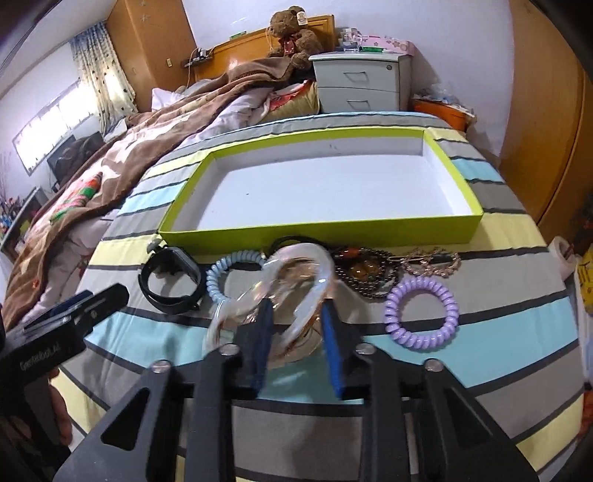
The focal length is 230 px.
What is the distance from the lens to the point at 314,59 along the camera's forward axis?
0.75m

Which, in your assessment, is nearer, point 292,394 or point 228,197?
point 292,394

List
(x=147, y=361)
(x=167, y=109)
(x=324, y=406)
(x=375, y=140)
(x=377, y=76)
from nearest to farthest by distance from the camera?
(x=324, y=406) < (x=147, y=361) < (x=375, y=140) < (x=377, y=76) < (x=167, y=109)

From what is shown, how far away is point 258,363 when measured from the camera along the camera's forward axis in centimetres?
7.5

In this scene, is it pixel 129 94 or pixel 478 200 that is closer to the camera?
pixel 478 200

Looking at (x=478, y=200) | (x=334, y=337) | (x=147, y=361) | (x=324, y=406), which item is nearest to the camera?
(x=334, y=337)

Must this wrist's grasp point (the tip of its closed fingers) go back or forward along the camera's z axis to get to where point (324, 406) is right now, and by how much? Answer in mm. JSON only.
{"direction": "back", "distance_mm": 20}

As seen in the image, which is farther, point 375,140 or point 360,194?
point 375,140

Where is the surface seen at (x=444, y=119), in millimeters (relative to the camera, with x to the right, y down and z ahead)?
(750, -650, 820)

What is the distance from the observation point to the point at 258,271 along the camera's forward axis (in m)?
0.18

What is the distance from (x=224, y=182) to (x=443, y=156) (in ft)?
0.84

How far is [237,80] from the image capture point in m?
0.86

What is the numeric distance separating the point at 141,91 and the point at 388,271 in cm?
271.8

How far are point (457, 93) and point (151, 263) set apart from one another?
1.49 meters

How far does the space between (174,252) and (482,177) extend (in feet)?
1.14

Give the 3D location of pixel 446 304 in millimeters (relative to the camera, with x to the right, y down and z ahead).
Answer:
(103, 38, 127)

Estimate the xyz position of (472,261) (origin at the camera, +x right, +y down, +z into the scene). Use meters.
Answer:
(0.144, 0.010, 0.144)

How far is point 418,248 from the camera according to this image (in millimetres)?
162

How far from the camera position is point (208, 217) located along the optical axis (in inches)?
9.13

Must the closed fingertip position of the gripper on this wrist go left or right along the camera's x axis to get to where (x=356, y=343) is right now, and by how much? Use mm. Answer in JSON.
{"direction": "right", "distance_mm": 23}

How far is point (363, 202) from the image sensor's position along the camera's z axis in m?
0.20

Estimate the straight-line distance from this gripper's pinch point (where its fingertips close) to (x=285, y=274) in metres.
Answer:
0.02

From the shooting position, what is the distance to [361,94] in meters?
0.80

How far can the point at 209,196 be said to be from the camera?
258 millimetres

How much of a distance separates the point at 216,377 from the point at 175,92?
2.32 m

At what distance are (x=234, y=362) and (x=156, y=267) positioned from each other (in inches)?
6.23

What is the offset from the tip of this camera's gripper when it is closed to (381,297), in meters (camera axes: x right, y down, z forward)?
(0.058, -0.004, 0.016)
